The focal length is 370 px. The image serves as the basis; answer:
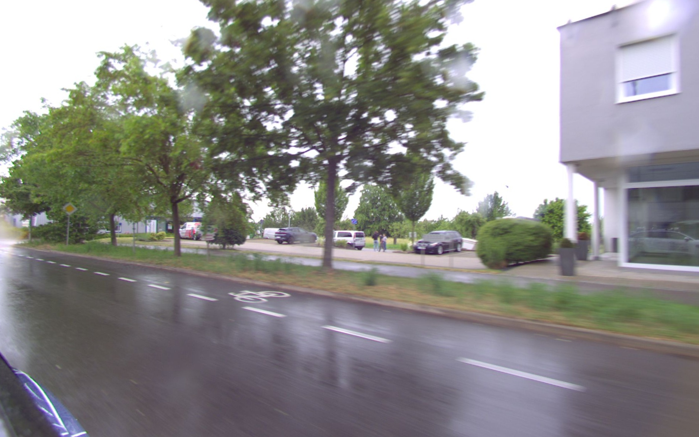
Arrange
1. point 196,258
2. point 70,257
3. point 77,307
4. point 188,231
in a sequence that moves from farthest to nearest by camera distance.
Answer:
point 188,231, point 77,307, point 70,257, point 196,258

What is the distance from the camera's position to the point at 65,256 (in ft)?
62.1

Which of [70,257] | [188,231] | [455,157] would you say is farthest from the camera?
[188,231]

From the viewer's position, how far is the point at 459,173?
938 centimetres

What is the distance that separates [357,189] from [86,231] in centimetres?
2506

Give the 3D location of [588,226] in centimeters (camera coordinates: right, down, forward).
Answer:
(2658, 86, 4187)

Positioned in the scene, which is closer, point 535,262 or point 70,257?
point 535,262

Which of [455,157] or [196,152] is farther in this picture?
[196,152]

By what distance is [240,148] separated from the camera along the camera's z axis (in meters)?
10.3

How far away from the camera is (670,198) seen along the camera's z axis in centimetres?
1621

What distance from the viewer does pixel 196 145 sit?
1162 centimetres

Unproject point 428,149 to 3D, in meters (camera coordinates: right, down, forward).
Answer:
(2.16, -1.84, 10.25)

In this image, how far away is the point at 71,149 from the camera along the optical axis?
491 inches

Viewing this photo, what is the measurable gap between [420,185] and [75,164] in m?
13.4

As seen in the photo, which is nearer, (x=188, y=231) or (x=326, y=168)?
(x=326, y=168)

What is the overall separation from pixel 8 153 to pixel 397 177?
62.1ft

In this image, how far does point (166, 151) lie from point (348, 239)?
82.9 ft

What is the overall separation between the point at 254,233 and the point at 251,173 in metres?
6.02

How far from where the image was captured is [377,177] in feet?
35.2

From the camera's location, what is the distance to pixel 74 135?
12.2 metres

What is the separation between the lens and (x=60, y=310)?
2079 cm

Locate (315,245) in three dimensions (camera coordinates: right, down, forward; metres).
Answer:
(-3.27, 2.47, 35.16)

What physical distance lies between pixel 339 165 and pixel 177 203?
26.4ft
